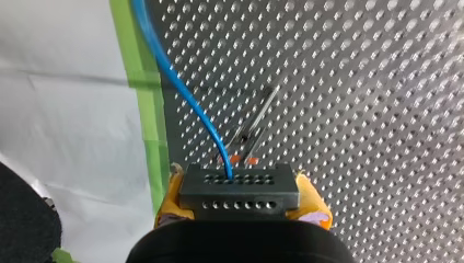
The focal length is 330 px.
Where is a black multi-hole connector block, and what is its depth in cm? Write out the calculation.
Position in the image: (256, 196)
Edges: (180, 192), (298, 192)
Span in pixels = 298 - 180 = 118 px
Actual span ≈ 4.1 cm
Depth = focal length · actual span / span in pixels = 330 · 4.1 / 118 = 11.5 cm
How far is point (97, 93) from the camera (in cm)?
49.1
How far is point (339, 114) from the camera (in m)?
0.39
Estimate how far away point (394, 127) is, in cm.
37.6
